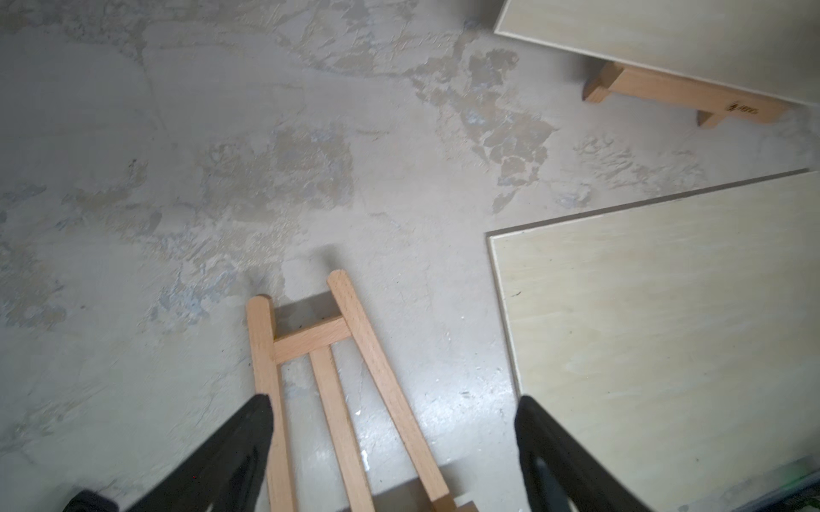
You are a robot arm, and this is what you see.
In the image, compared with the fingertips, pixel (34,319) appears higher.
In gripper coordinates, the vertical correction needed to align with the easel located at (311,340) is 87 mm down.
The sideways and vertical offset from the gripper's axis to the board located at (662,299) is 296 mm right and 103 mm down.
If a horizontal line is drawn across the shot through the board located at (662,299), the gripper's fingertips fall below it.
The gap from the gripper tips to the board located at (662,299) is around 370 mm.
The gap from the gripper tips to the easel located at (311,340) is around 166 mm.
